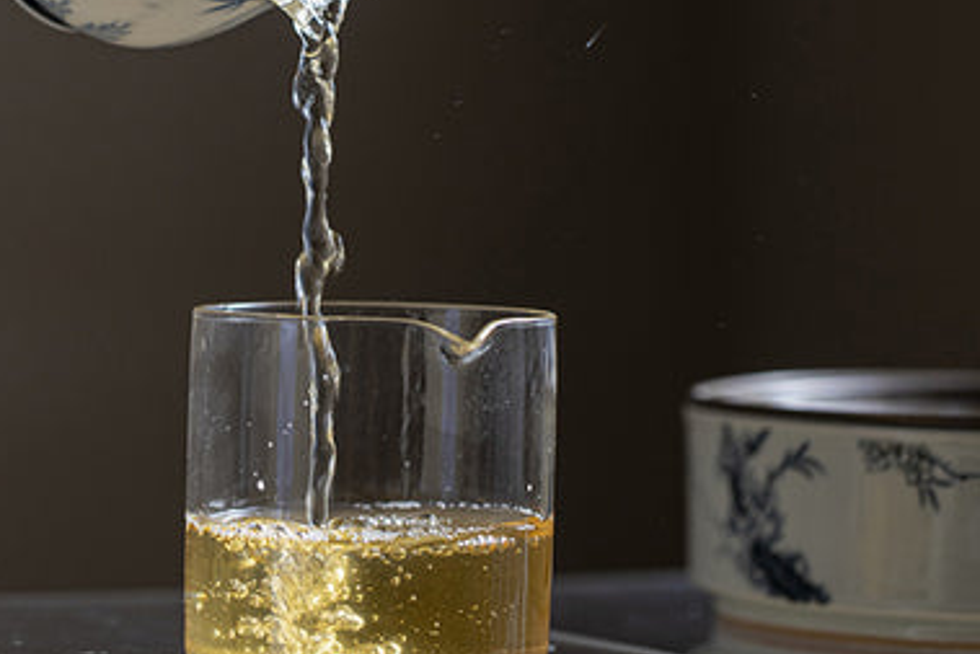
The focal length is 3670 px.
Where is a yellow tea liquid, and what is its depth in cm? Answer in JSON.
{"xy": [368, 595], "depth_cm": 76.0}
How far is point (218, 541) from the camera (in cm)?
77.6
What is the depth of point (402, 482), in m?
0.783
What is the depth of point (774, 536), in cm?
90.1
